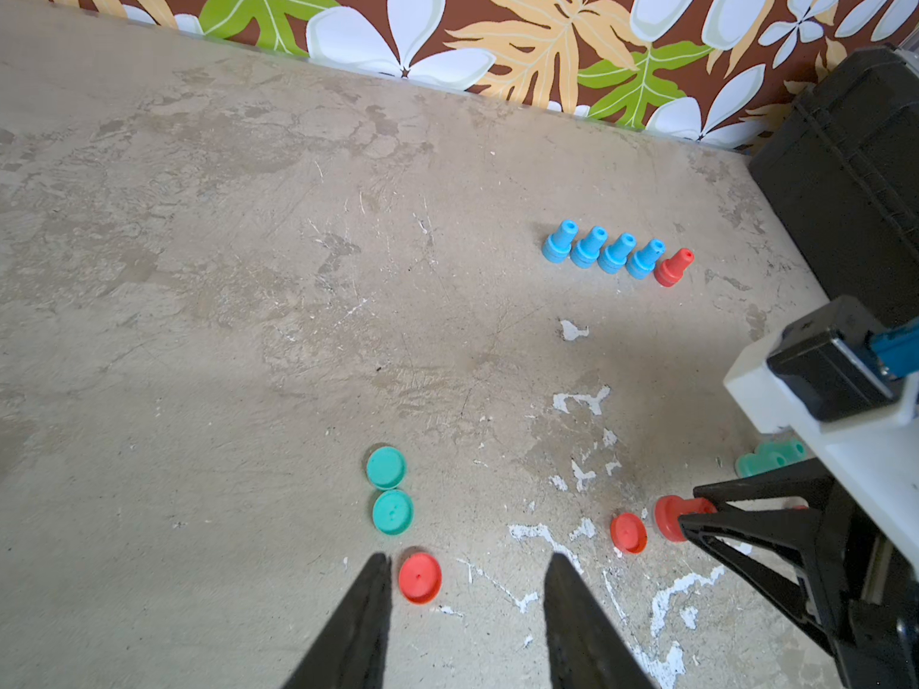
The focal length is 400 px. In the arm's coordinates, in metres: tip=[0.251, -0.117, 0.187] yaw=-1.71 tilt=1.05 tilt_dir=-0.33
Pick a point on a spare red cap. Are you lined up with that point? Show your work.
Spare red cap: at (419, 576)
Spot straight below the gripper: (384, 599)
Error right in the image: about 0.021 m
Error up in the image: about 0.011 m
Image right, in the arm's axes = (cos(yaw), sin(yaw)) = (cos(-1.71), sin(-1.71)) = (-0.139, -0.990)
Image up, in the arm's axes = (-sin(yaw), cos(yaw)) = (0.990, -0.139)
Move = error right * image right + error up * image up = 0.021 * (-0.139, -0.990) + 0.011 * (0.990, -0.139) = (0.008, -0.022) m
Goal = tip + move = (0.251, -0.117) + (0.008, -0.022) = (0.259, -0.139) m
Length of the move = sqrt(0.008^2 + (-0.022)^2) = 0.023 m
Lined up (within 0.02 m)? 0.023 >= 0.02, so no
